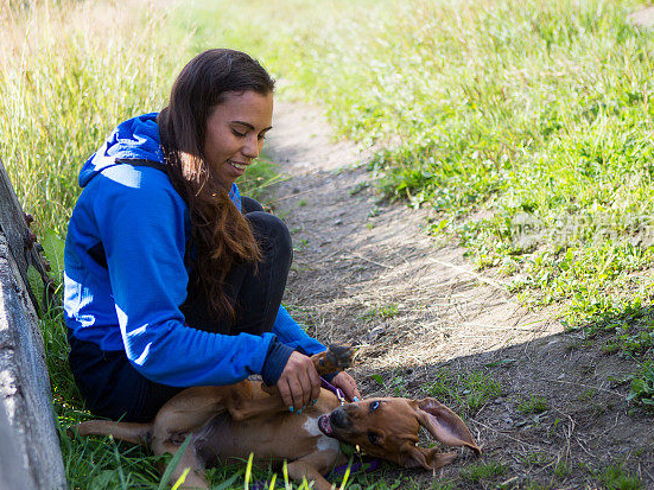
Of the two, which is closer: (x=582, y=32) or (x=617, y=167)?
(x=617, y=167)

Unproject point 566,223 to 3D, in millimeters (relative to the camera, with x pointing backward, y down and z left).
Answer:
(-3760, -116, -1281)

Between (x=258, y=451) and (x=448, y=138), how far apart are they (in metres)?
3.19

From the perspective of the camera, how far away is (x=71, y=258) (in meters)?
2.46

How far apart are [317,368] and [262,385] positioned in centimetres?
23

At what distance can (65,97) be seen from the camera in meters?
4.41

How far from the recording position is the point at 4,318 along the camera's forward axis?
2.15 m

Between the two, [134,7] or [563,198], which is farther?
[134,7]

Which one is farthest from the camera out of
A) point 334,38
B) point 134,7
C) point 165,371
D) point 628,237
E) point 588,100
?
point 334,38

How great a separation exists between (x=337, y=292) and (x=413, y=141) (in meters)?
1.70

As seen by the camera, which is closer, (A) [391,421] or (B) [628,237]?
(A) [391,421]

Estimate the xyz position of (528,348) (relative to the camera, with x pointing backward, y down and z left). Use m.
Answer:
(-3.17, 0.46, -0.91)

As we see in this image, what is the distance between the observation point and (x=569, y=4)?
5.93m

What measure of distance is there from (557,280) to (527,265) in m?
0.25

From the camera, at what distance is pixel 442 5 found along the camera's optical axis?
6.77 metres

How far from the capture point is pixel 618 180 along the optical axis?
151 inches

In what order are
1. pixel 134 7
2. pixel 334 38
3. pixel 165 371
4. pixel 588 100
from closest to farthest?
pixel 165 371, pixel 588 100, pixel 134 7, pixel 334 38

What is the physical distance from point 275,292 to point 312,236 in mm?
2119

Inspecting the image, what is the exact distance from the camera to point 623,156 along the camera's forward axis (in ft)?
13.1

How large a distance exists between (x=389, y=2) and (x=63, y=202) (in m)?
5.65

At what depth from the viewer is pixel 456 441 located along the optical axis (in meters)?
2.44

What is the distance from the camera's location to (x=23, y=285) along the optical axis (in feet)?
9.54

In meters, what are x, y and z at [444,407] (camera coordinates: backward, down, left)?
(-2.55, 0.59, -0.43)
